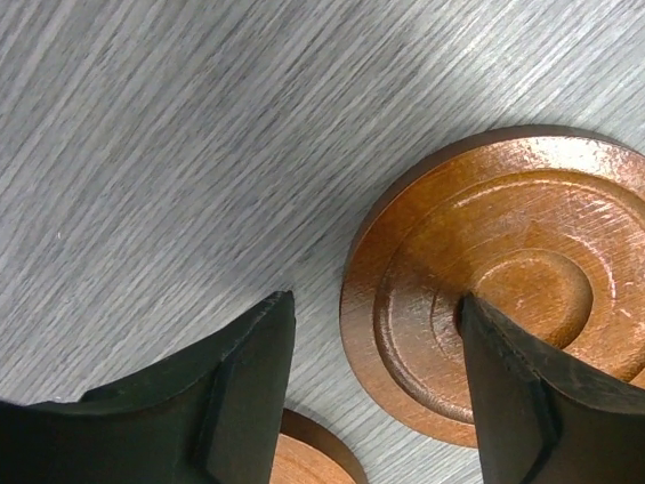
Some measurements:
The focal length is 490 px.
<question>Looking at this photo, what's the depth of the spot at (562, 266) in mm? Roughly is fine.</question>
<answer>about 134mm</answer>
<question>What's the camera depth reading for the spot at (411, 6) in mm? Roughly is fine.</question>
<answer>about 116mm</answer>
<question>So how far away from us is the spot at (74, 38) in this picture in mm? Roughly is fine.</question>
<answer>about 128mm</answer>
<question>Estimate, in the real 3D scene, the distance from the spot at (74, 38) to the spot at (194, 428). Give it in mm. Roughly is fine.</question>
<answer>about 102mm</answer>
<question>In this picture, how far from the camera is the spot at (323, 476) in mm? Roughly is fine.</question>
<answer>about 175mm</answer>
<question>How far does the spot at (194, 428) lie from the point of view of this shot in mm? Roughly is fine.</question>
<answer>about 76mm</answer>
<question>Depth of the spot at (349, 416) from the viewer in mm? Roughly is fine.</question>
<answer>about 176mm</answer>
